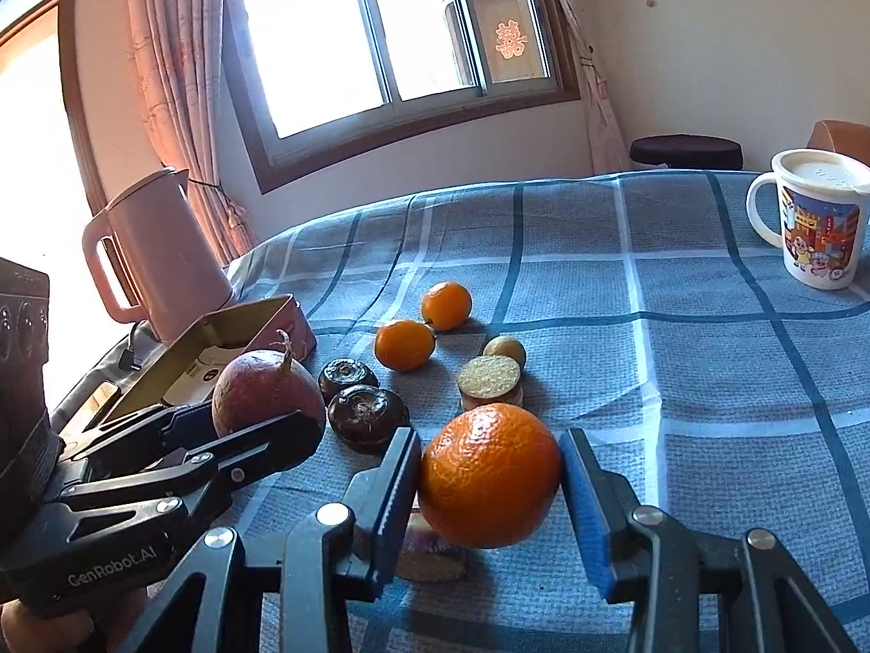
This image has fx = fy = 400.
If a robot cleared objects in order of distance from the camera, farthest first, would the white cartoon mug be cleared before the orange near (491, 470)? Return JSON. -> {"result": "yes"}
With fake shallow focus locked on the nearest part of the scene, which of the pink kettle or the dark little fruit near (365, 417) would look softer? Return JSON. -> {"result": "the pink kettle"}
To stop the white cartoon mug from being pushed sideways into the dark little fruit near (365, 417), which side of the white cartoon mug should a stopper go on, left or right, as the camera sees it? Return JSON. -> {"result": "left"}
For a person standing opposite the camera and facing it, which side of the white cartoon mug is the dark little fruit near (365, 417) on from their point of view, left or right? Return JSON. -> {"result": "right"}
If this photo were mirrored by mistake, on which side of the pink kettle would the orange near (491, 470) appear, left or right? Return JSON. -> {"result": "left"}
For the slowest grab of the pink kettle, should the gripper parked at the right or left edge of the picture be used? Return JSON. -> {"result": "right"}
